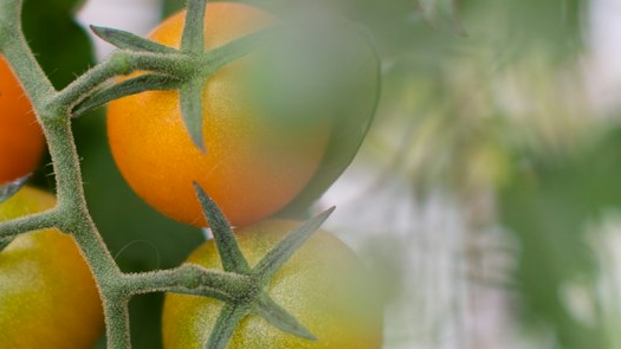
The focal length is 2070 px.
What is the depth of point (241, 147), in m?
0.257
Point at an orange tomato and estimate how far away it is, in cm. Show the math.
Position in the image: (227, 134)
Endpoints: (151, 34), (266, 215)
Size in pixels = sqrt((266 - 151)**2 + (215 - 34)**2) = 214 px
Real size ~ 2.7 cm
Distance from the camera = focal length * real size / size in pixels = 2070 * 2.7 / 214 = 26.1 cm
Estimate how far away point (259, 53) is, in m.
0.255
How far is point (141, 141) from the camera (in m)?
0.261
